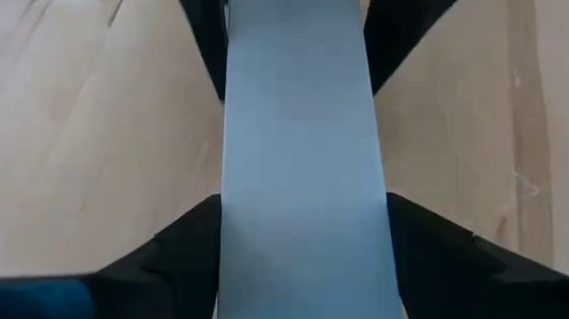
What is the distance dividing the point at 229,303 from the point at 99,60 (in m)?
0.160

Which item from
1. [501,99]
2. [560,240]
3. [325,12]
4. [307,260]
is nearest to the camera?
[307,260]

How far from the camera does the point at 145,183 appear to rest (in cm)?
15.4

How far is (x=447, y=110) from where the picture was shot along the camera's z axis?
0.165 meters

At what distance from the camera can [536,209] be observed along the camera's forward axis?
0.147 m

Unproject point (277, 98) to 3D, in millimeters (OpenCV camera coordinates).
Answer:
(-2, -19, 103)

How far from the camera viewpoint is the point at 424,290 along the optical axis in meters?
0.086

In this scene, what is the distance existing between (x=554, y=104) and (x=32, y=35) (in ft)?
0.933

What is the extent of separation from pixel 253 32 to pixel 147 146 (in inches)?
3.23

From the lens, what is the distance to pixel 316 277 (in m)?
0.085

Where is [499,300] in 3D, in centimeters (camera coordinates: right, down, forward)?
(4.0, 2.6, 6.2)

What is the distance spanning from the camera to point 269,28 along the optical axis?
0.376 ft

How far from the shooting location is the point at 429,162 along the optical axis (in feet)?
0.511

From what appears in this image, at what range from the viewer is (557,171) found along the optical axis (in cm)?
15.3

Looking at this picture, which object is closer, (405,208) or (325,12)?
(405,208)

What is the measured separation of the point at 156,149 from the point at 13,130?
7.8 cm

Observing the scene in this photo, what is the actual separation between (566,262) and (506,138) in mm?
57

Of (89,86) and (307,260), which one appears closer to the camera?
(307,260)

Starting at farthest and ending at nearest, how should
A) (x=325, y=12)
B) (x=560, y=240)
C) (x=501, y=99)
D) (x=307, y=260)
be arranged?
1. (x=501, y=99)
2. (x=560, y=240)
3. (x=325, y=12)
4. (x=307, y=260)

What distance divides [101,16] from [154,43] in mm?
41

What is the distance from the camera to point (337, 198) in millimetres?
93

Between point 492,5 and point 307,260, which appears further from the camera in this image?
point 492,5

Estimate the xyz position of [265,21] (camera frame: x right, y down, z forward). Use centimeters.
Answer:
(-0.7, -4.8, 11.6)
